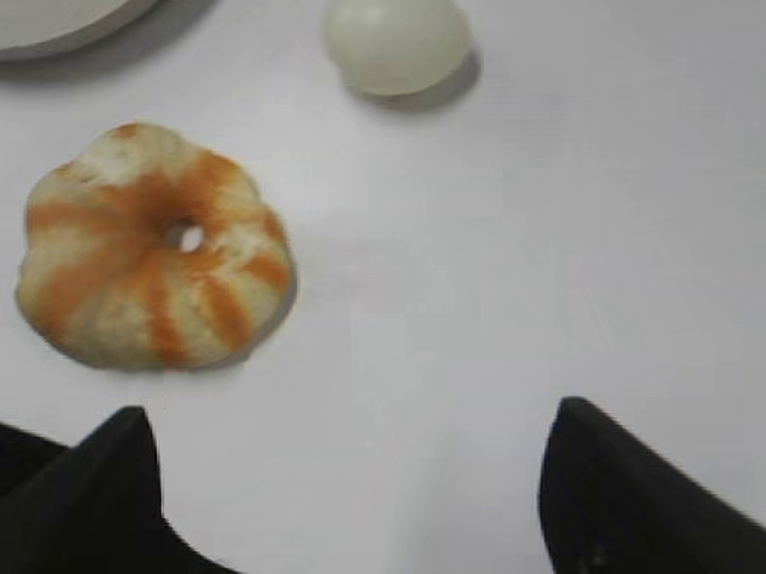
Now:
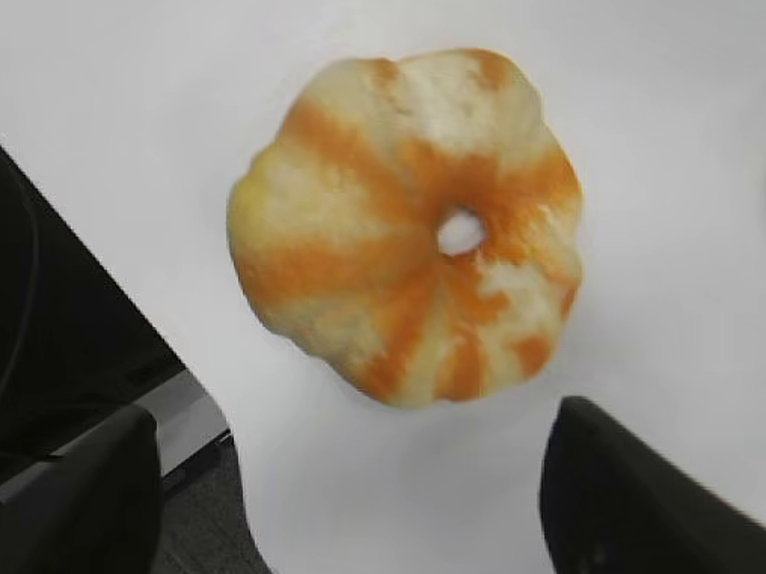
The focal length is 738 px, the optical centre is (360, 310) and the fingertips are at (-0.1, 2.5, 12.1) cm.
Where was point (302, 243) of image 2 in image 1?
[52, 275]
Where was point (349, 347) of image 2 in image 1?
[131, 330]
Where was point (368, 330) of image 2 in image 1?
[133, 309]
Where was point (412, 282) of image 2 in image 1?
[144, 262]
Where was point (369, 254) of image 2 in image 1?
[98, 257]
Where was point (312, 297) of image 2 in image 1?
[80, 305]
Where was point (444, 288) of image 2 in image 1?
[171, 258]
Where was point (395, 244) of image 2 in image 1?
[114, 244]
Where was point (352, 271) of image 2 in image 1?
[93, 273]
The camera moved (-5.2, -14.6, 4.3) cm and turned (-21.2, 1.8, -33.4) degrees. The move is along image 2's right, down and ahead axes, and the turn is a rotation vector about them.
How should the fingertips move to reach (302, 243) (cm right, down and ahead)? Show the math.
In image 1: (52, 275)
Lens distortion: small
Without the rotation = (52, 275) rotated by (21.2, -1.8, 33.4) degrees = (147, -211)
Shift in y = -211 - 243 = -454 px
Pixels from centre = -211 - 310 = -521 px
Depth = (focal length * move down - pixels from centre * move ahead) / shift = (738 * (-14.6) - (-521) * 4.3) / (-454) = (-10774.8 - (-2240.3)) / (-454) = -8534.5 / (-454) = 18.8 cm
Right of the camera = (x - centre x) * depth / focal length = (302 - 360) * 18.8 / 738 = -1.5 cm
Down from the camera = (y - centre y) * depth / focal length = (243 - 310) * 18.8 / 738 = -1.7 cm
Offset = (right, down, depth) - fingertips = (-1.5, -1.7, 18.8) - (-0.1, 2.5, 12.1) = (-1.4, -4.2, 6.7) cm
Would the fingertips close on that exact spot? no
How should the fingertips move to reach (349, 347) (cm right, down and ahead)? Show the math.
In image 1: (131, 330)
Lens distortion: small
Without the rotation = (131, 330) rotated by (21.2, -1.8, 33.4) degrees = (197, -95)
Shift in y = -95 - 347 = -442 px
Pixels from centre = -95 - 310 = -405 px
Depth = (focal length * move down - pixels from centre * move ahead) / shift = (738 * (-14.6) - (-405) * 4.3) / (-442) = (-10774.8 - (-1741.5)) / (-442) = -9033.3 / (-442) = 20.4 cm
Right of the camera = (x - centre x) * depth / focal length = (349 - 360) * 20.4 / 738 = -0.3 cm
Down from the camera = (y - centre y) * depth / focal length = (347 - 310) * 20.4 / 738 = 1.0 cm
Offset = (right, down, depth) - fingertips = (-0.3, 1.0, 20.4) - (-0.1, 2.5, 12.1) = (-0.2, -1.5, 8.3) cm
Would the fingertips close on that exact spot? no
